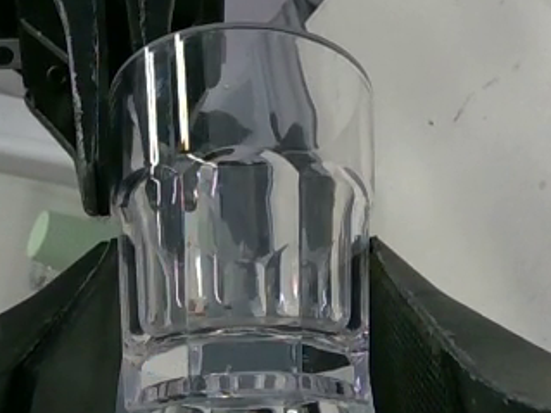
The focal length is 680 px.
Query: Okay, the spot at pixel (536, 69) versus the spot at pixel (341, 104): which one's closer to the camera?
Result: spot at pixel (341, 104)
Query: Quick sanity check: the spot at pixel (311, 196) more than 3.2 inches out from the camera?
Result: yes
Query: Say the depth of the spot at pixel (448, 111). Give it in inches. Digits only.
Result: 19.9
Query: How far into the scene is the spot at pixel (135, 204), counting from the camera? Give it in inches. Digits only.
Result: 5.1
Query: Estimate the camera's range to the spot at pixel (137, 173). Give it in inches. Digits only.
Result: 5.2
Query: How far is the spot at pixel (151, 121) from where the picture was taken? Give it in inches. Digits only.
Result: 5.2
